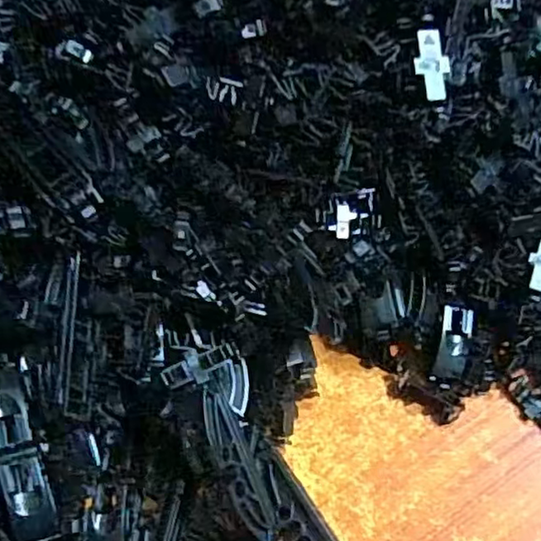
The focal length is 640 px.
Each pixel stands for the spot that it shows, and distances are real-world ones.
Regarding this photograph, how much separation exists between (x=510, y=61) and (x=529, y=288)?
96 mm

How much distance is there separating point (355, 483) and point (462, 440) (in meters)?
0.055

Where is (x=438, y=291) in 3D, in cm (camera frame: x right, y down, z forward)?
(8.0, 1.2, 29.7)

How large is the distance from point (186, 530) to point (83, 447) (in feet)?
0.191

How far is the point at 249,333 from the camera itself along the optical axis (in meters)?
0.284

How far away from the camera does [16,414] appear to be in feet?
0.875

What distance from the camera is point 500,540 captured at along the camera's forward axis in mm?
261

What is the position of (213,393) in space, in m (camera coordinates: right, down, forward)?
(-0.022, 0.052, 0.261)

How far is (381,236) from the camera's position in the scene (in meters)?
0.285

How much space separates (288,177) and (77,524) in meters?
0.171

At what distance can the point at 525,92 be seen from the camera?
28.6 centimetres

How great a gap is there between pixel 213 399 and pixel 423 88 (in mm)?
149

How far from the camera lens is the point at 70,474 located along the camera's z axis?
0.275 metres

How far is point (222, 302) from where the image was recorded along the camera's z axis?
0.271 meters

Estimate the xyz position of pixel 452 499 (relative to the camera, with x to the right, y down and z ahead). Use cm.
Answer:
(8.4, 10.6, 27.3)

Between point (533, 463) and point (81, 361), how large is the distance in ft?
0.677

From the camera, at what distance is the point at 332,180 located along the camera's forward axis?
26.5 centimetres

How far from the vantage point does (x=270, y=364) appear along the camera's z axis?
11.31 inches
